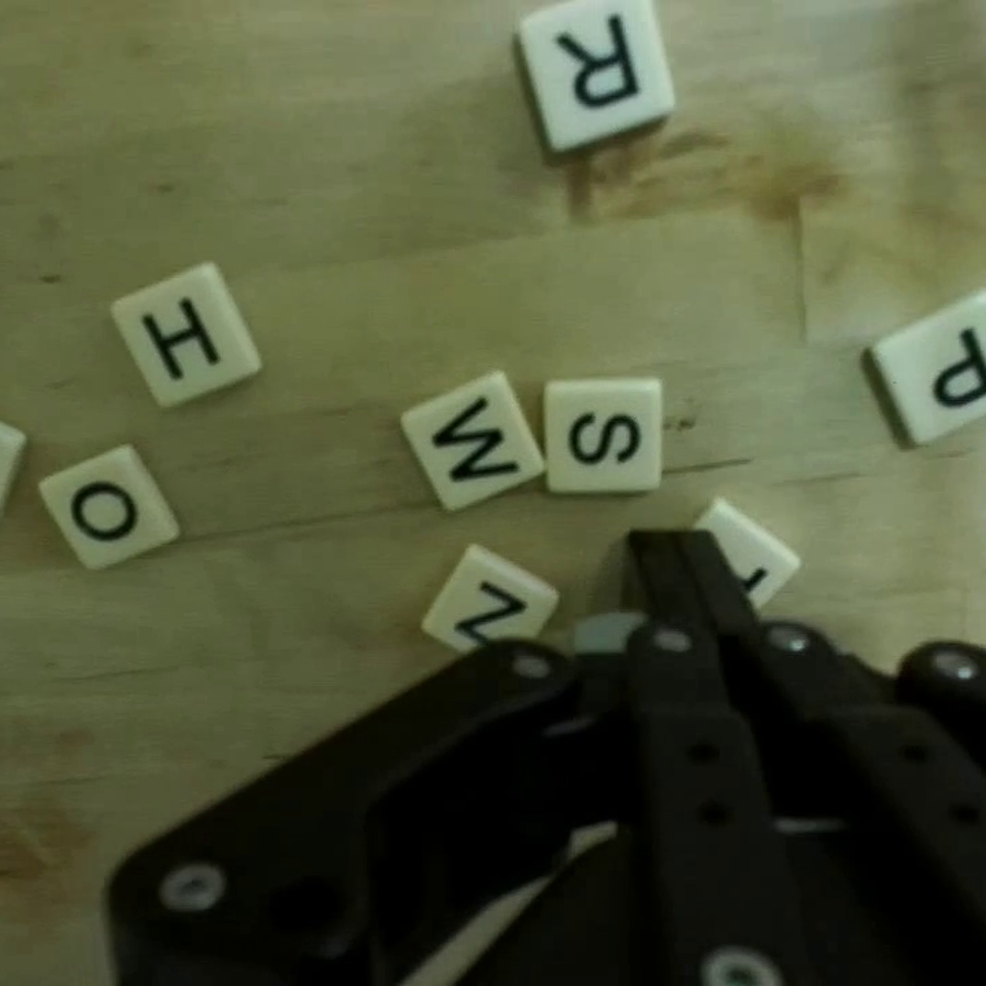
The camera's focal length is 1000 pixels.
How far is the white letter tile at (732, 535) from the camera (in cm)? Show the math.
Real span ~ 2.0 cm
Opposite edges: (705, 509), (782, 585)
Apparent span = sqrt((782 - 705)**2 + (585 - 509)**2) = 108 px
Depth = focal length * real span / apparent span = 1000 * 2.0 / 108 = 18.5 cm
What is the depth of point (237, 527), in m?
0.18
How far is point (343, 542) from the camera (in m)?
0.18
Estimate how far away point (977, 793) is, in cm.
9.1
